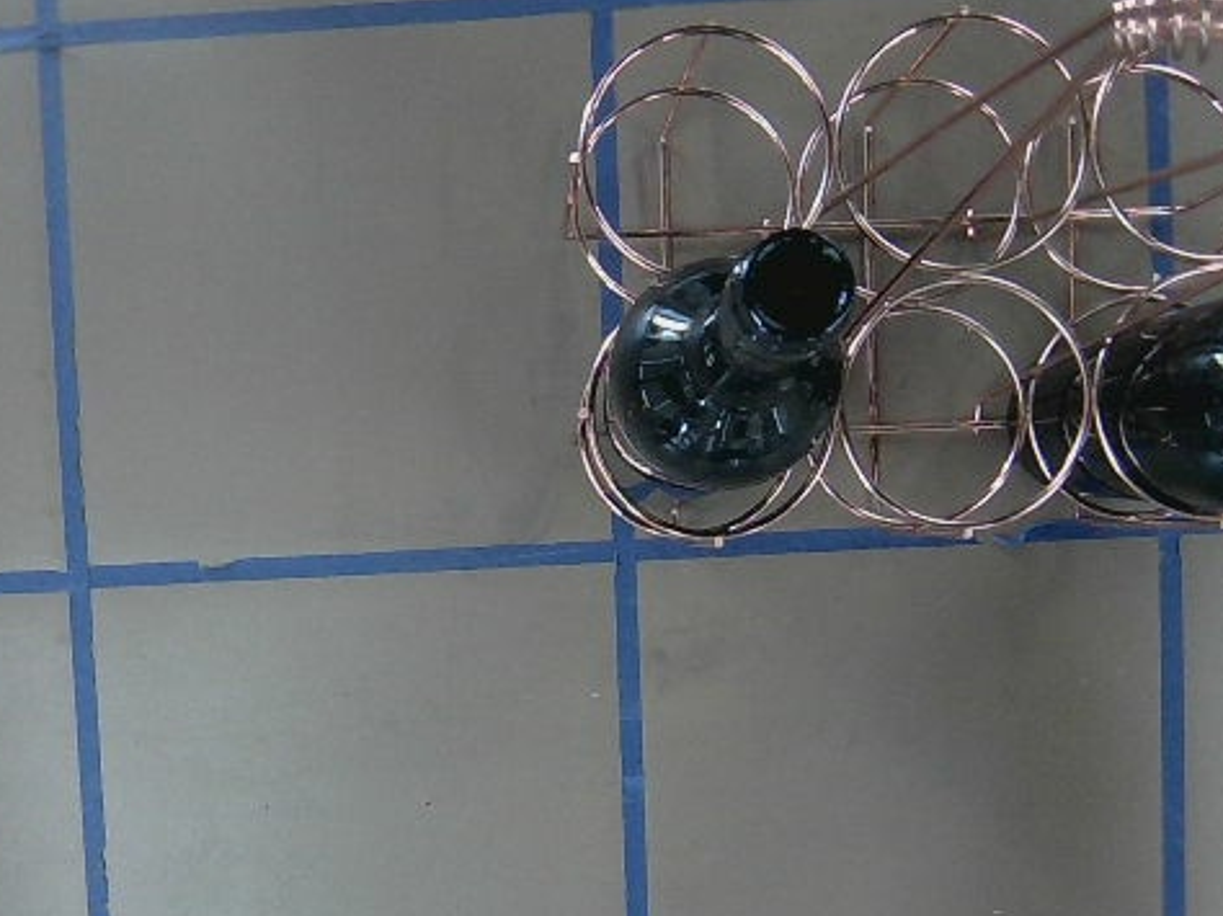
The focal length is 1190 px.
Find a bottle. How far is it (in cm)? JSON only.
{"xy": [775, 300], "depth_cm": 26.9}
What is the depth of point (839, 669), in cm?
52.6
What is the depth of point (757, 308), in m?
0.27
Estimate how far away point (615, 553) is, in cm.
52.6
